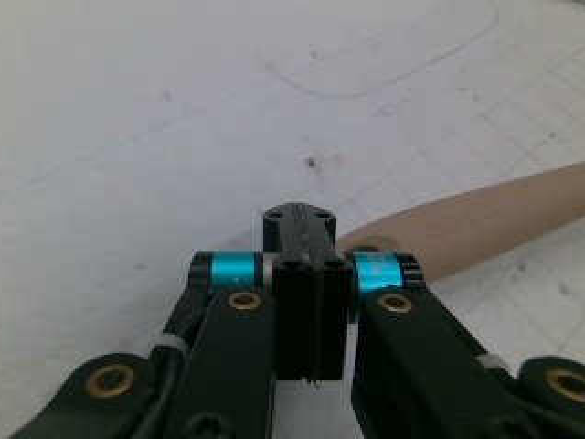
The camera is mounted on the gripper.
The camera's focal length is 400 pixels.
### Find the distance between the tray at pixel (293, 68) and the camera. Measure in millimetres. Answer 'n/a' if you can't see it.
n/a

### Report the depth value at pixel (209, 273). Measure in millimetres.
82

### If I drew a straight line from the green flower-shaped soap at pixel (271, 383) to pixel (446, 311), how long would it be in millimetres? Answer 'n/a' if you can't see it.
n/a

### Where in the image can you see a handle? Answer 'n/a' if you can't see it.
(492, 224)

